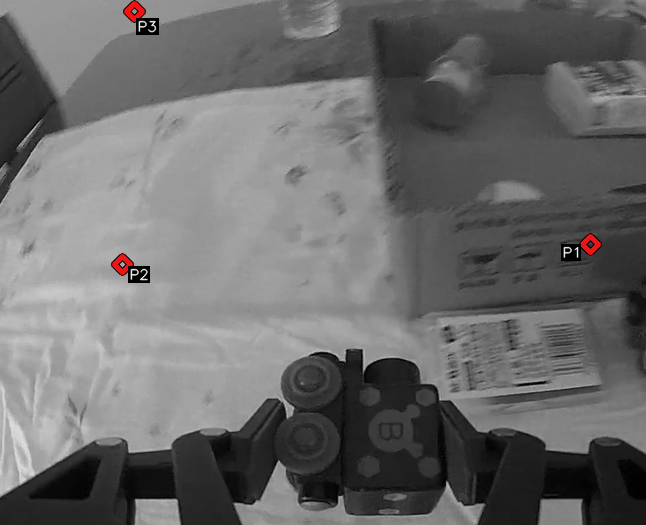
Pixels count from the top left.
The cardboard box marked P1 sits 20 cm from the camera.
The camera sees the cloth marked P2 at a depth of 29 cm.
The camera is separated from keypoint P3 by 118 cm.
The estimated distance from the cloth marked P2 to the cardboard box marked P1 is 27 cm.
